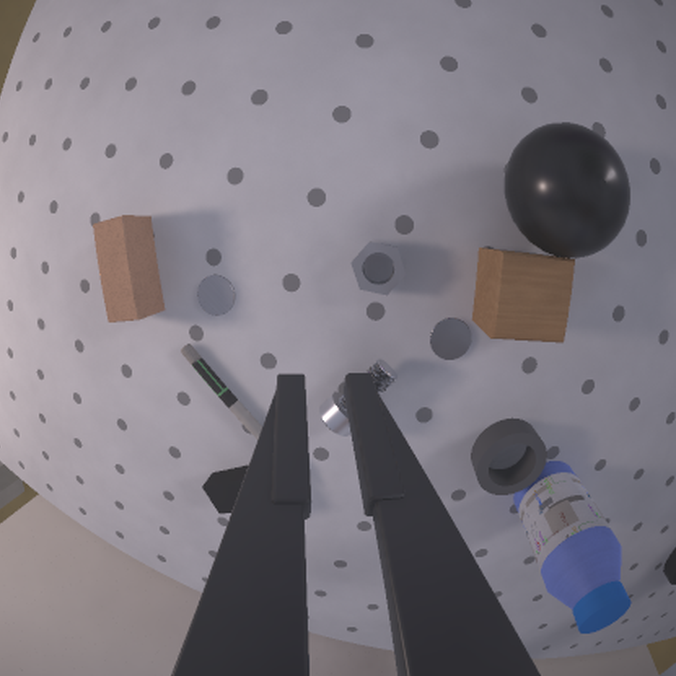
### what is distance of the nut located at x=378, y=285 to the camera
19 centimetres.

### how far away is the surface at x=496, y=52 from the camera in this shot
16 centimetres.

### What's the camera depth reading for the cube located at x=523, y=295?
16 centimetres.

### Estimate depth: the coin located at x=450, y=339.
21 centimetres.

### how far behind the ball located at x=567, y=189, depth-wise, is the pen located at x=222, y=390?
10 centimetres.

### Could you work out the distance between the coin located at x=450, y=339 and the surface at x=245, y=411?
13 centimetres.

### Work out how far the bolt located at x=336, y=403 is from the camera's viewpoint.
21 centimetres.

